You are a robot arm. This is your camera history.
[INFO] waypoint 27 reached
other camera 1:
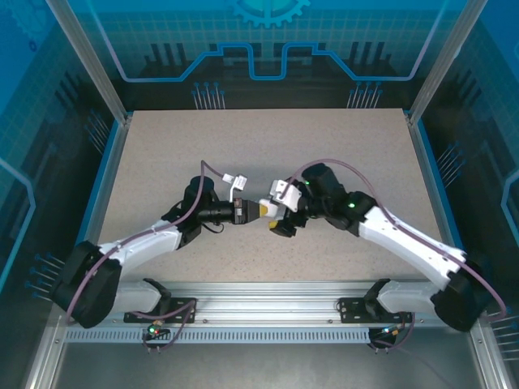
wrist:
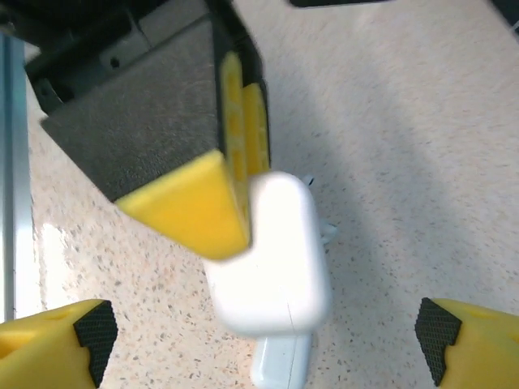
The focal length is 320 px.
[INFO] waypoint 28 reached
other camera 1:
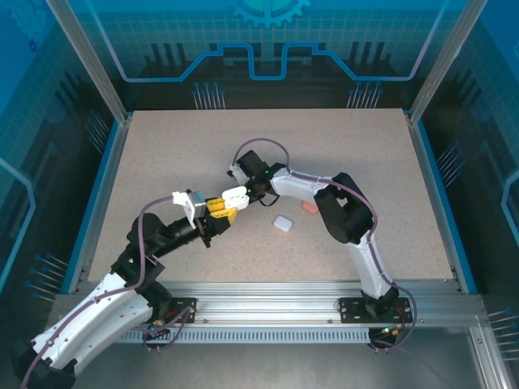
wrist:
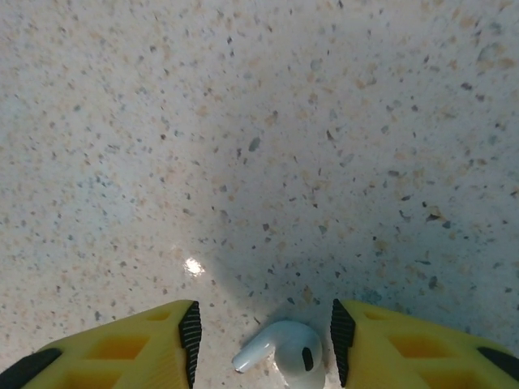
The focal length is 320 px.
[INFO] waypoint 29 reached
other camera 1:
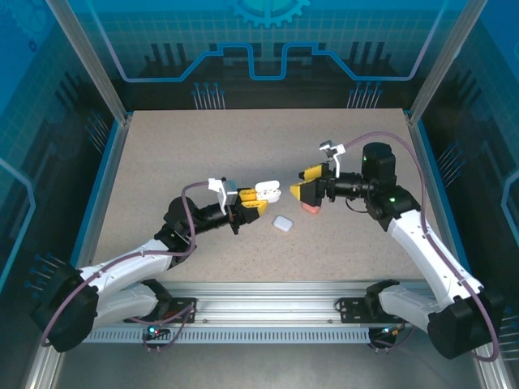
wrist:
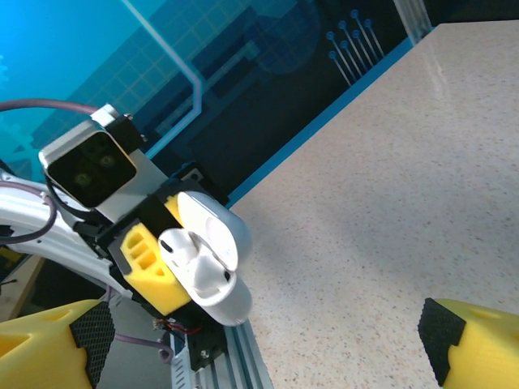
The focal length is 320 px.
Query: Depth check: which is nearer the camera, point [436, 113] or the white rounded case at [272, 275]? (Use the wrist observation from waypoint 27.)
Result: It's the white rounded case at [272, 275].
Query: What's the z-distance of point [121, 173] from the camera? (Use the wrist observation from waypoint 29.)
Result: That's 0.209 metres.
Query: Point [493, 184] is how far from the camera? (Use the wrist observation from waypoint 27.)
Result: Around 0.377 metres.
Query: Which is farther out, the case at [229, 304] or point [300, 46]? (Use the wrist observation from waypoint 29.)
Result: That's point [300, 46].
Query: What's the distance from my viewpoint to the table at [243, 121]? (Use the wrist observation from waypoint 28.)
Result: Maybe 0.116 metres.
